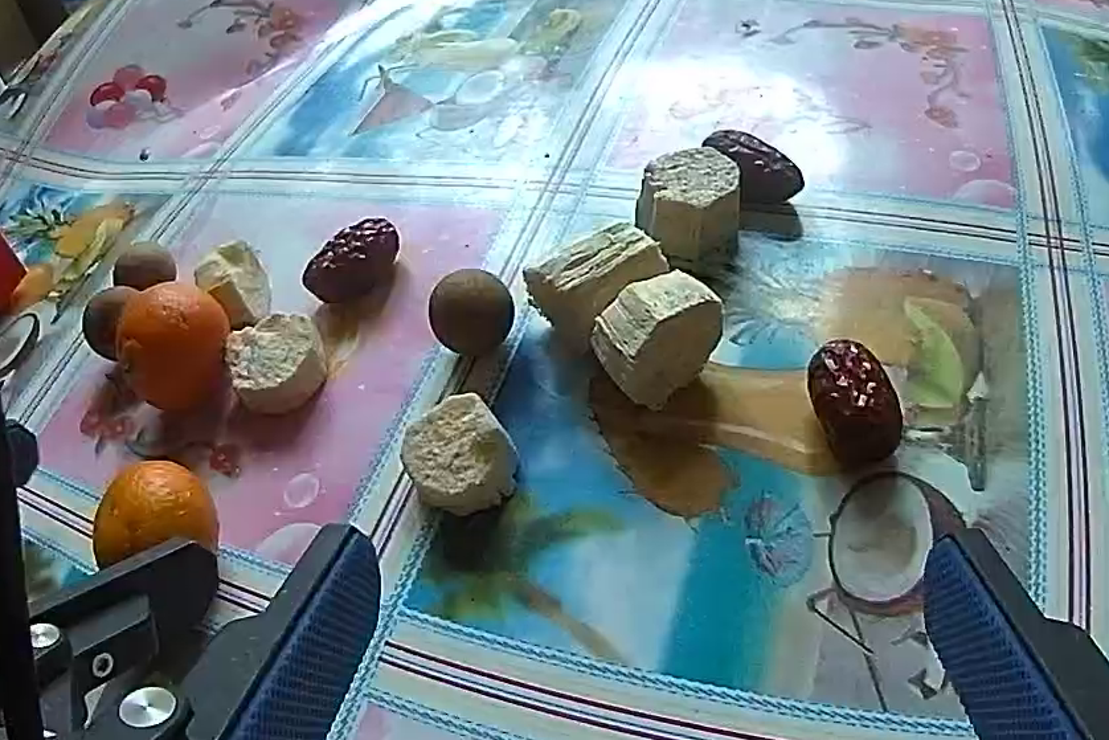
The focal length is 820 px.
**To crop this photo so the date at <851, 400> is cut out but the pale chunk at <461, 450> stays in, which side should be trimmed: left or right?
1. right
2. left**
1. right

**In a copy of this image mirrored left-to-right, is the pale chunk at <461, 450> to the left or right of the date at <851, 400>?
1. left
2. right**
2. right

